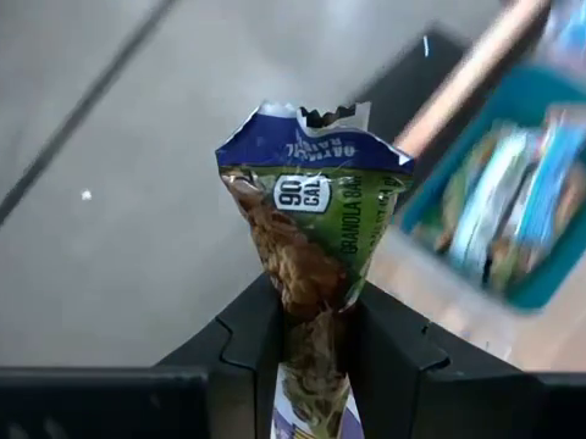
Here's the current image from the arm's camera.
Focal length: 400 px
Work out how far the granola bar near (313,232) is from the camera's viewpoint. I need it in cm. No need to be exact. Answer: Approximately 8 cm.
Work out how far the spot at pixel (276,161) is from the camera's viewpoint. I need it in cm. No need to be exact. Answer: Approximately 8 cm.
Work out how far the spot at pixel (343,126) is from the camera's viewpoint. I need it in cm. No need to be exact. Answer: Approximately 8 cm.
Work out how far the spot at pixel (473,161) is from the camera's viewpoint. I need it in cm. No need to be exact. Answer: Approximately 39 cm.
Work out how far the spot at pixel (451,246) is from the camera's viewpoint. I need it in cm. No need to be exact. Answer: Approximately 38 cm.
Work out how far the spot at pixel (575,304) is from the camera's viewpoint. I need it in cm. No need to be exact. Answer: Approximately 37 cm.
